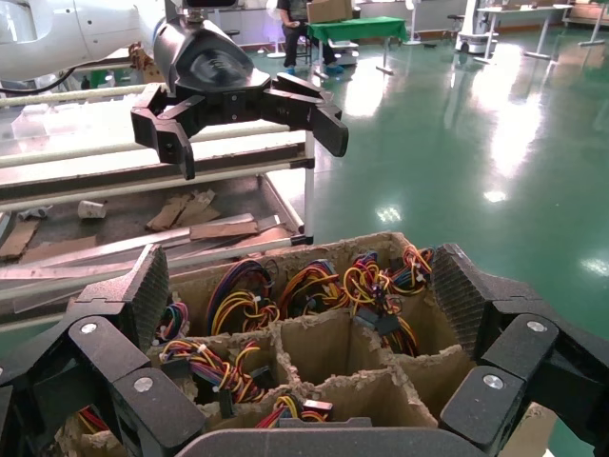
Query: Could you work out the distance between the metal rack seen at (103, 189) and the box seen at (323, 343)? Tell me briefly.
Result: Looks like 918 mm.
Query: Compared with the metal rack seen at (103, 189), is pixel (588, 231) closer to the camera?
Result: no
Query: How far is pixel (491, 113) from me, looking through this camera? Tell me briefly.
Result: Estimated at 4057 mm.
Query: Which one is more distant from the lens: pixel (415, 89) or the box seen at (323, 343)? Tell me briefly.
Result: I'd go with pixel (415, 89).
Query: By what amount is pixel (43, 44) deeper than pixel (326, 394)? Tell me briefly.
Result: About 98 mm further away.
Query: What's the camera depth reading for pixel (279, 362)? Tell me briefly.
Result: That's 394 mm.
Query: Range to pixel (494, 211)? Tell me briefly.
Result: Somewhere near 2645 mm.
Query: Work out how far pixel (415, 89) is from pixel (43, 44). Tell me briefly.
Result: The distance is about 4758 mm.
